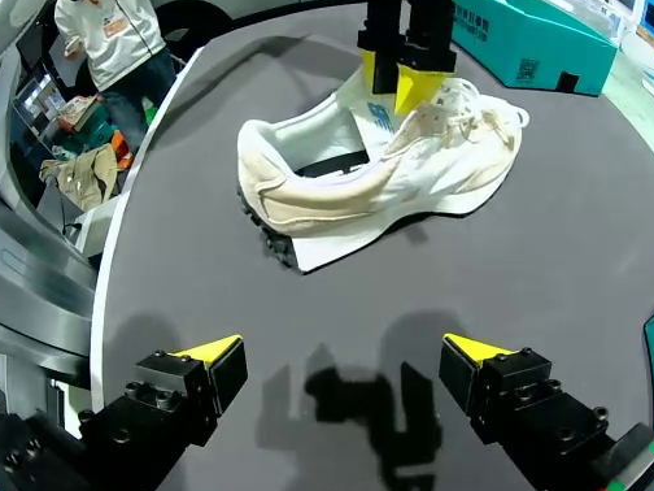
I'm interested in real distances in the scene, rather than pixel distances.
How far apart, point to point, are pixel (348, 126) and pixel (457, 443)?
approximately 10.5 inches

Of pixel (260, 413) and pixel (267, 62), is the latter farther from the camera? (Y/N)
Y

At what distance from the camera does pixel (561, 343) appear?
approximately 6.3 inches

